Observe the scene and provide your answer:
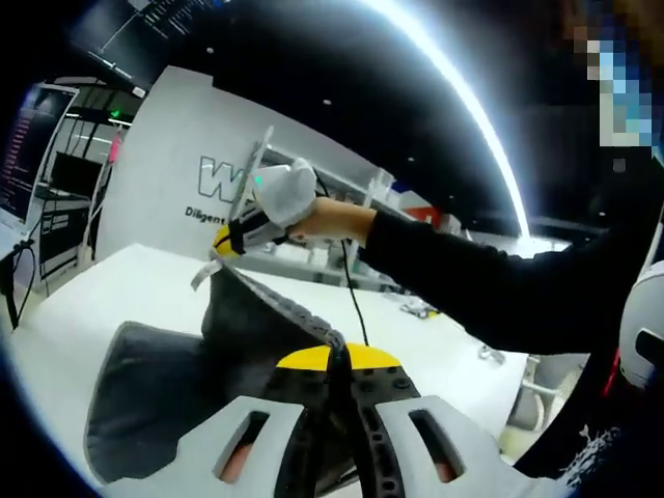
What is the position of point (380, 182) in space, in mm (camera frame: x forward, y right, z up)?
(3224, 680, 1018)

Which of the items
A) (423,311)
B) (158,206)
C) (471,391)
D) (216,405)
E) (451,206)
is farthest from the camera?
(451,206)

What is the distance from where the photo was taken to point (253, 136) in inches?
104.64

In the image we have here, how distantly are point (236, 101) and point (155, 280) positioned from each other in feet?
9.853

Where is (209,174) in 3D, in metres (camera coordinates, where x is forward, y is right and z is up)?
(2.425, -1.664, 0.966)

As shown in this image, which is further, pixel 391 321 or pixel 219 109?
pixel 219 109

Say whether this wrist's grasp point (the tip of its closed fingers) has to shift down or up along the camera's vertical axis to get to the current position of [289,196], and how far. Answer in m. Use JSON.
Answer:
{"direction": "up", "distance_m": 0.111}

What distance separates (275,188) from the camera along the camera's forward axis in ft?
0.796

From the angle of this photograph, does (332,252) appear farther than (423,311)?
Yes

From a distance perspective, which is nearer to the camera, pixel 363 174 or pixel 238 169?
pixel 238 169

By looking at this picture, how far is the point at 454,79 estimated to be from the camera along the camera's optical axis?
4.201 feet

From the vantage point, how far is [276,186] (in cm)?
24.3

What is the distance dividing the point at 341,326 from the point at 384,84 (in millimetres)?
2533

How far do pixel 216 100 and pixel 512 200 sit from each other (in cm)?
529.3

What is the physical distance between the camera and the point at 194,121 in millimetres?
2109

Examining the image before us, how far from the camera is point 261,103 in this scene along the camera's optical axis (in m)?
2.594

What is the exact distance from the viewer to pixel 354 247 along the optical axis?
10.377 ft

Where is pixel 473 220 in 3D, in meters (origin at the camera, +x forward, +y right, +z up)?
(4.695, 3.443, 0.700)

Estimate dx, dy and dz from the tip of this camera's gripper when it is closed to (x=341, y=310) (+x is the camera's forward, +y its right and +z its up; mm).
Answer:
(774, 27, -211)

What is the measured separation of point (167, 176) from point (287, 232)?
112.43 inches

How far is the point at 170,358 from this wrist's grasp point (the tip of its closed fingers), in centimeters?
30.7

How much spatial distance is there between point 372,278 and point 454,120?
268.7 cm

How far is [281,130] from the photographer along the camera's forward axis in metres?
2.860

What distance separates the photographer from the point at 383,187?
3.288 metres

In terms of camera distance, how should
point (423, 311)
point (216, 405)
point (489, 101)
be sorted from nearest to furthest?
point (216, 405), point (423, 311), point (489, 101)

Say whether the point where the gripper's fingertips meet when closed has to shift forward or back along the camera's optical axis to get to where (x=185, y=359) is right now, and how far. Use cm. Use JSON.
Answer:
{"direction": "forward", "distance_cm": 13.2}

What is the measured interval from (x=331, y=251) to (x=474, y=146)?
2.862 m
